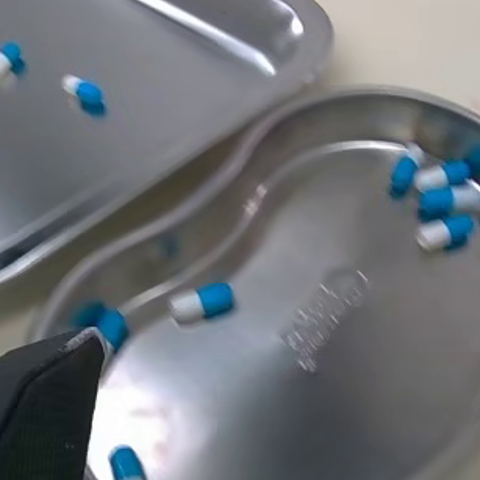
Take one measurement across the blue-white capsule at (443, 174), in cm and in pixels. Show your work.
True size ≈ 2.0 cm
Edge pixels: (415, 180), (469, 170)
Apparent size = √((469 - 415)² + (180 - 170)²) = 55 px
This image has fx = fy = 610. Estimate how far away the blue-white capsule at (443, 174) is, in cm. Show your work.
Depth = focal length × true size / apparent size = 610 × 2.0 / 55 = 22.2 cm
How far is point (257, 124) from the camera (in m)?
0.21
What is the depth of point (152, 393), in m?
0.18
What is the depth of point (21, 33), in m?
0.29
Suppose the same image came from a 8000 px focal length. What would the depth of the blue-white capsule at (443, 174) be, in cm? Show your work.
Depth = focal length × true size / apparent size = 8000 × 2.0 / 55 = 290.9 cm
